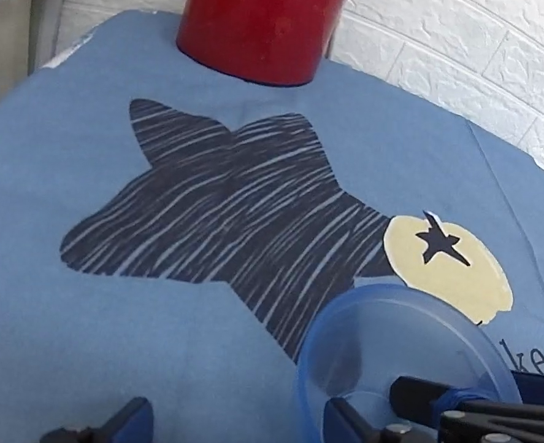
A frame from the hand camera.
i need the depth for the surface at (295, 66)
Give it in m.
About 0.397 m from the camera.

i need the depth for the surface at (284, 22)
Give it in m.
About 0.366 m from the camera.

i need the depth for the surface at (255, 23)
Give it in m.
About 0.362 m from the camera.

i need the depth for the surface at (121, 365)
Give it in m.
About 0.168 m from the camera.

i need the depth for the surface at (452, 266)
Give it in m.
About 0.290 m from the camera.

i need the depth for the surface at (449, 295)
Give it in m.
About 0.267 m from the camera.

